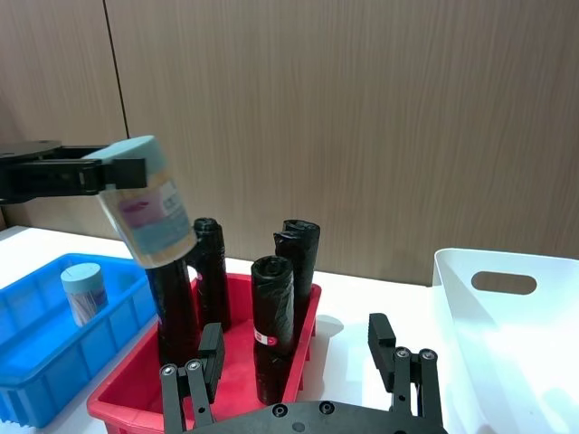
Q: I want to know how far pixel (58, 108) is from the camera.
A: I'd say 710 millimetres.
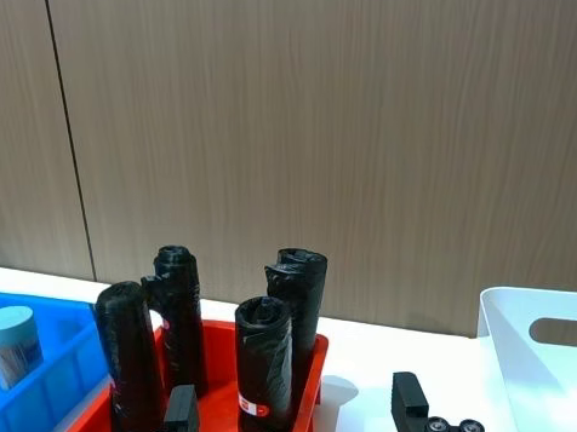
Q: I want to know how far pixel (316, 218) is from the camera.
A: I'd say 615 millimetres.
